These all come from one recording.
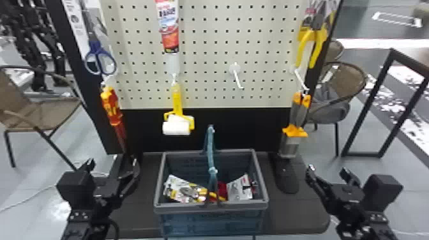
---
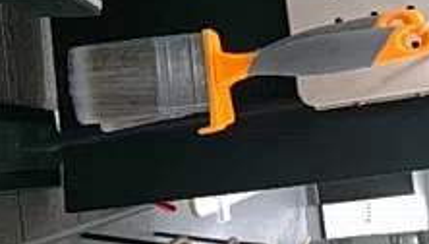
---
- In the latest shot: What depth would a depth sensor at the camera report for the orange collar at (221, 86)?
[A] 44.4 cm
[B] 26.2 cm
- [B]
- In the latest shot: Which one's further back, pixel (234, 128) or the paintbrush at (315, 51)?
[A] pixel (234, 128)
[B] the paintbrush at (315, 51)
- [A]
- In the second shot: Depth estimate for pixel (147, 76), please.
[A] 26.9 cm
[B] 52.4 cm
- [A]
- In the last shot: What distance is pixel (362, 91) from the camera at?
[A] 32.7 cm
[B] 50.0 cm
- [A]
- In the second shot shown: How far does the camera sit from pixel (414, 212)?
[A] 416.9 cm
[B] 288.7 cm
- [B]
